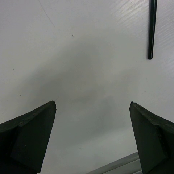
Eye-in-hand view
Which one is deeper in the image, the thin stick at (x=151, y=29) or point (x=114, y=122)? Point (x=114, y=122).
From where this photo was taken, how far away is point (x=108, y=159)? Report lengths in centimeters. About 24.9 cm.
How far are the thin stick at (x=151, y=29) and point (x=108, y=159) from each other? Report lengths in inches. About 8.7 in.
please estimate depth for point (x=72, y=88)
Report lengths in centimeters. About 20.8 cm.
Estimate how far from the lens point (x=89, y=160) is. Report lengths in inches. About 10.1 in.
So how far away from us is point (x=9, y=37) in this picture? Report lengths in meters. About 0.195 m.
